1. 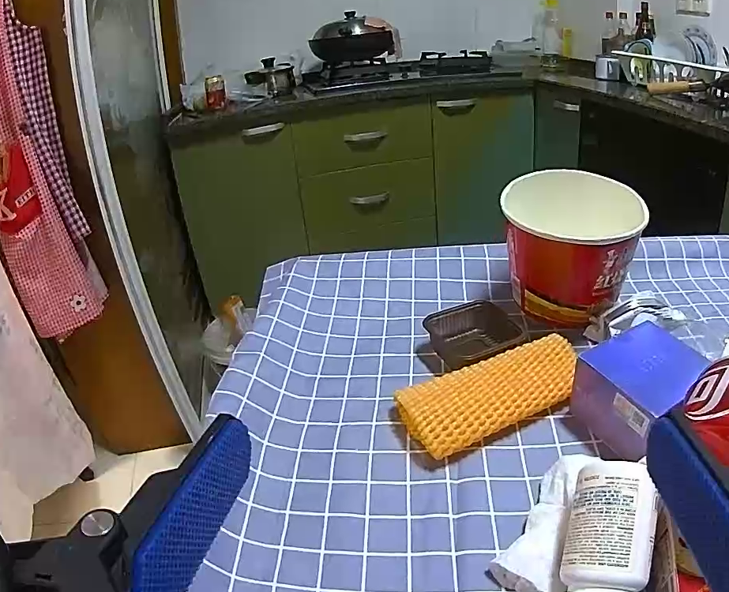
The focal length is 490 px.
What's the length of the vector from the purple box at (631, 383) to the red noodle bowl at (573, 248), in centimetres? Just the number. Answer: 12.7
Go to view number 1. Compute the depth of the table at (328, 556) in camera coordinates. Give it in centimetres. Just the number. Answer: 26.0
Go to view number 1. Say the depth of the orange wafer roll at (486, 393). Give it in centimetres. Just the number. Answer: 32.6
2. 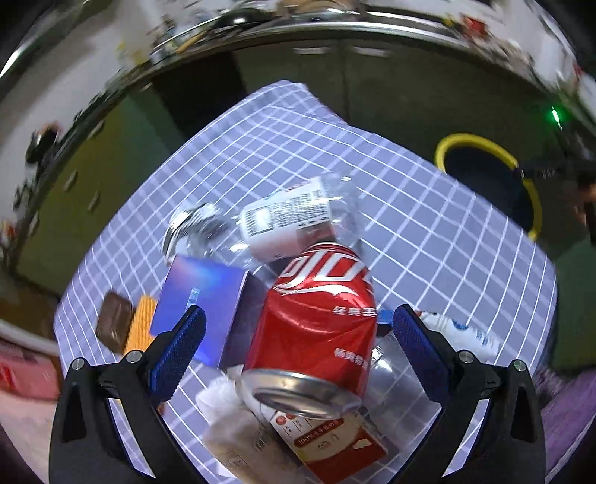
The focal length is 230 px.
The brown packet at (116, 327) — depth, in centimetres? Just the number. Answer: 20.9
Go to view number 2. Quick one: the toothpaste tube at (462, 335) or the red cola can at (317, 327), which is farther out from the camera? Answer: toothpaste tube
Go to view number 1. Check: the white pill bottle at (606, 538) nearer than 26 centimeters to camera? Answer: Yes.
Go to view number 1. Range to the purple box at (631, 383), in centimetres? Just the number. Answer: 27.0
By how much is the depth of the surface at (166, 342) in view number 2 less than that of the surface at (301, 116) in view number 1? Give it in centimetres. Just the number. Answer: 138.5
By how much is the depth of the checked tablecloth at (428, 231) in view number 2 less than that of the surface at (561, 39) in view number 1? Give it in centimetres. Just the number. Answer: 171.2
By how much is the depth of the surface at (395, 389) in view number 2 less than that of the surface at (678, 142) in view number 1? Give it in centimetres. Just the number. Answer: 81.4
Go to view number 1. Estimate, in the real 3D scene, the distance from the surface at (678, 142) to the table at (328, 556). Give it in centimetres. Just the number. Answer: 118.9
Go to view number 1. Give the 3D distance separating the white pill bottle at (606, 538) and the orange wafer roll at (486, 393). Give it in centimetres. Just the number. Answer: 14.8
